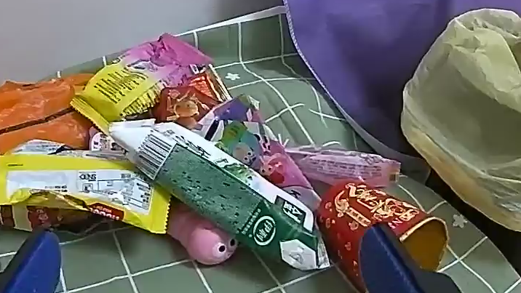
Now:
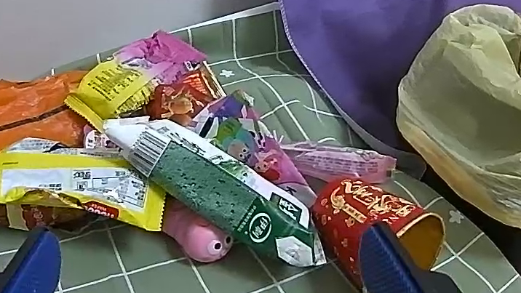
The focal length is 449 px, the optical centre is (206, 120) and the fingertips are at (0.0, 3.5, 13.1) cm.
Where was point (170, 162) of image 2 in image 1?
[175, 165]
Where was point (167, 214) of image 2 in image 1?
[172, 217]
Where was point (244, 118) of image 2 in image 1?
[249, 121]
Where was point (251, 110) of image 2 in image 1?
[256, 113]
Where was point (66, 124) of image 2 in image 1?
[71, 126]
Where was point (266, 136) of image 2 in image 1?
[271, 139]
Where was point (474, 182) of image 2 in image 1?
[477, 186]
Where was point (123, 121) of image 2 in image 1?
[128, 123]
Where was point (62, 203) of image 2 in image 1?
[68, 204]
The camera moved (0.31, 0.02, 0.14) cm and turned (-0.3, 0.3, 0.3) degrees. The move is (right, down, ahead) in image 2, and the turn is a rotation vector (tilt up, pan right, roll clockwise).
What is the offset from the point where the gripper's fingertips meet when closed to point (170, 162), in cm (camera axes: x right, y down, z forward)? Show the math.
In image 1: (175, 165)
Lens distortion: small
With the camera's turn undone = (175, 165) rotated by (0.3, -0.3, -0.3) degrees = (173, 163)
Shift in x = 173 − 170 = 3 px, too small to triangulate
Estimated depth ≈ 29.2 cm
Right of the camera = (x − centre x) × depth ÷ focal length = (170 − 206) × 29.2 ÷ 449 = -2.3 cm
Down from the camera = (y − centre y) × depth ÷ focal length = (162 − 120) × 29.2 ÷ 449 = 2.7 cm
From the fingertips = (right, down, depth) − fingertips = (-2.3, 2.7, 29.2) − (0.0, 3.5, 13.1) = (-2.3, -0.8, 16.1) cm
Would closing now pinch that exact spot? no
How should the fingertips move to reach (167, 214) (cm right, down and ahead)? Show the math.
In image 1: (172, 217)
Lens distortion: small
With the camera's turn undone = (172, 217) rotated by (0.3, -0.3, -0.3) degrees = (170, 215)
Shift in x = 170 − 167 = 3 px, too small to triangulate
Estimated depth ≈ 31.6 cm
Right of the camera = (x − centre x) × depth ÷ focal length = (167 − 206) × 31.6 ÷ 449 = -2.7 cm
Down from the camera = (y − centre y) × depth ÷ focal length = (214 − 120) × 31.6 ÷ 449 = 6.6 cm
From the fingertips = (right, down, depth) − fingertips = (-2.7, 6.6, 31.6) − (0.0, 3.5, 13.1) = (-2.7, 3.1, 18.5) cm
Would closing now pinch that exact spot? no
